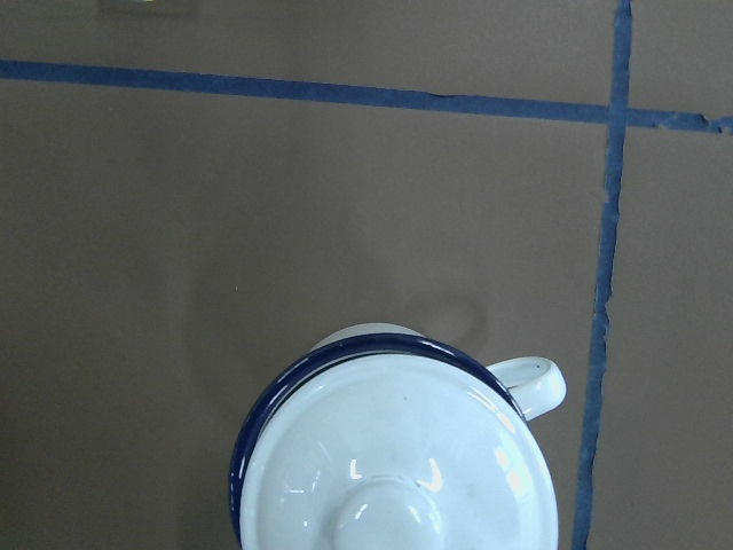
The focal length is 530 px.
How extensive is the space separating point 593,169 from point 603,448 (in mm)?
155

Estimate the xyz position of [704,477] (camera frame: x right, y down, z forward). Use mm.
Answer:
(190, 112, 297)

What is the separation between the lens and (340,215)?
0.947 ft

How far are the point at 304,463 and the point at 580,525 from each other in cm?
21.0

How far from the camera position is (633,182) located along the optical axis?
0.951 ft

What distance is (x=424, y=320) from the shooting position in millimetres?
291

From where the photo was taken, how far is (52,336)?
11.30 inches

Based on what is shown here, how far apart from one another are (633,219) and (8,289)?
34.1 cm

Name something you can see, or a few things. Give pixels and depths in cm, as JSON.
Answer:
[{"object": "white domed lid", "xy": [395, 458], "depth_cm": 15.9}]

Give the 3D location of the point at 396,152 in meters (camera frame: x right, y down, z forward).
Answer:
(0.016, -0.067, 0.288)

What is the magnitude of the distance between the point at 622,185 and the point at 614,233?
0.087ft

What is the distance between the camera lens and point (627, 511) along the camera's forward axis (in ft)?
0.974

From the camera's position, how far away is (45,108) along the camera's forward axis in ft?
0.931

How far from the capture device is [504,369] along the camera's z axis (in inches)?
9.55

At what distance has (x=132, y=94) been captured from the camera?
28.5 centimetres
